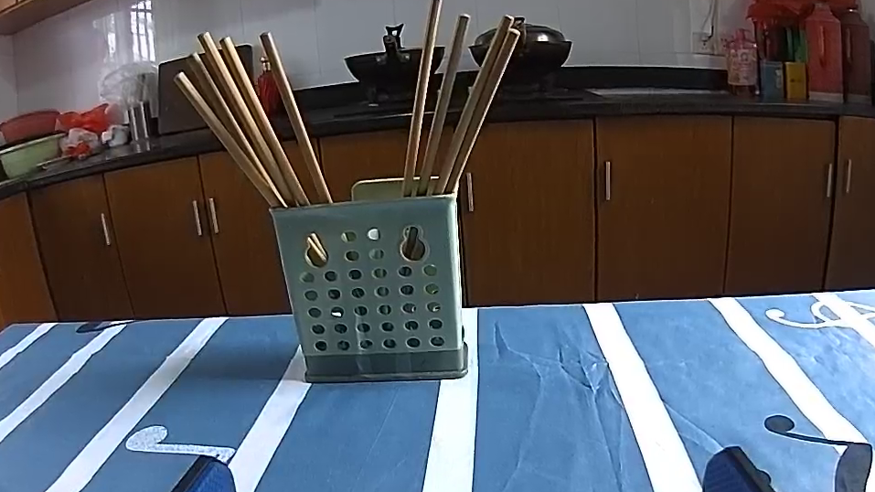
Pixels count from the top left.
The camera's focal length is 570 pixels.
Operator: The green perforated holder width? Answer in a sentence.
Robot: The green perforated holder is roughly 0.130 meters across.
Operator: I'd like the distance from the camera to the green perforated holder. Answer in a sentence.
Robot: The depth of the green perforated holder is 0.416 meters.
